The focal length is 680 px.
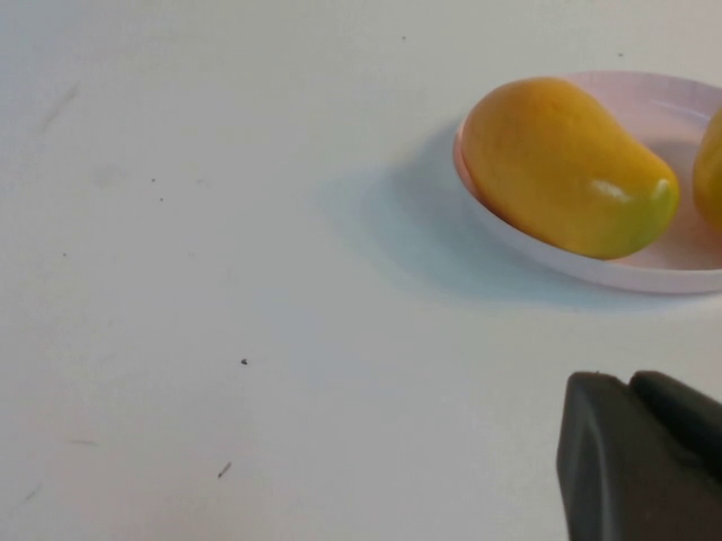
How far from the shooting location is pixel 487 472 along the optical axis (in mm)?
241

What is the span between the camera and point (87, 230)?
36.1cm

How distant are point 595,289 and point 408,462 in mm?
120

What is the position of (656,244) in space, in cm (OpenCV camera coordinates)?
(13.9, -1.7, 31.9)

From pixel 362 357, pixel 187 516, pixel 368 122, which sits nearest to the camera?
pixel 187 516

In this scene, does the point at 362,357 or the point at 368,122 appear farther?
the point at 368,122

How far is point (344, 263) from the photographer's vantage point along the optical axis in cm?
32.8

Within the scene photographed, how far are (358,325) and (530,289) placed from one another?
0.260 ft

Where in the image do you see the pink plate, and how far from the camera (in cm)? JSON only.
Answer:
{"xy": [666, 265], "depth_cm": 30.8}

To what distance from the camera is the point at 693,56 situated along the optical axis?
0.451 metres

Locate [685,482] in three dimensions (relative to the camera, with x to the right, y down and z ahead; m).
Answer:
(0.037, 0.023, 0.076)

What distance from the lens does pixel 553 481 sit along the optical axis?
237mm

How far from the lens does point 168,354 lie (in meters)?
0.293

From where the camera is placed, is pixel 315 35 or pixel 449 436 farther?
pixel 315 35

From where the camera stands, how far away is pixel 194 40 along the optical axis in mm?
528

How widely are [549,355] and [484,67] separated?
10.06 inches

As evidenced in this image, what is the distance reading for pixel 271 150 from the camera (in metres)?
0.407
